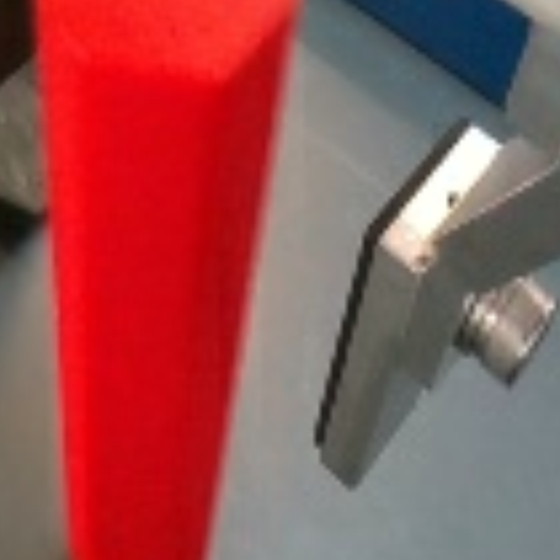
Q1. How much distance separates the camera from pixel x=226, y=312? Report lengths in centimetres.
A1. 16.3

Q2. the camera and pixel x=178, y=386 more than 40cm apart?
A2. Nope

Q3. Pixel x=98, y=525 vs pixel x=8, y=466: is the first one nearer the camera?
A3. Yep

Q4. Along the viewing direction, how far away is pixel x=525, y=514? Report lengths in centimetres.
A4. 26.9

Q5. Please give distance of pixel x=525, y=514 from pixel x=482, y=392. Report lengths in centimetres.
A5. 3.5

